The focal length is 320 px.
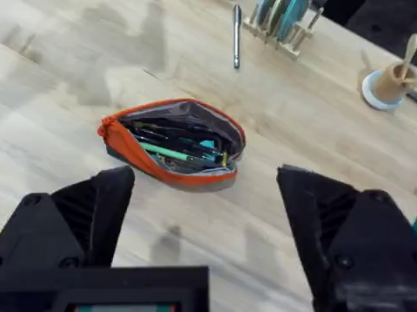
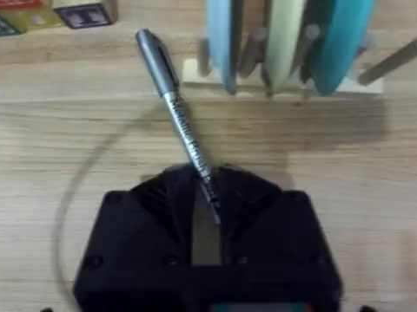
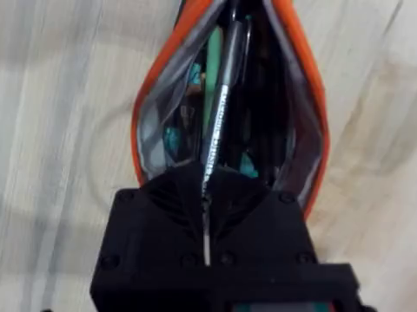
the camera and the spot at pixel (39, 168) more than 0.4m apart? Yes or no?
no
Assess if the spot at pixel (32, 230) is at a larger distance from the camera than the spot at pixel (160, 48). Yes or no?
yes
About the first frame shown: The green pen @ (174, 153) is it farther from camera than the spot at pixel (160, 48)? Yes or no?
no
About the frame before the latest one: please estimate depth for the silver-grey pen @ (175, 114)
Around 0.202m.
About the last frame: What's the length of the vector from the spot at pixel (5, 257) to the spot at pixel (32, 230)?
Straight line: 0.046m.
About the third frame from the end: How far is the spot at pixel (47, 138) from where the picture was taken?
That's 0.520m.
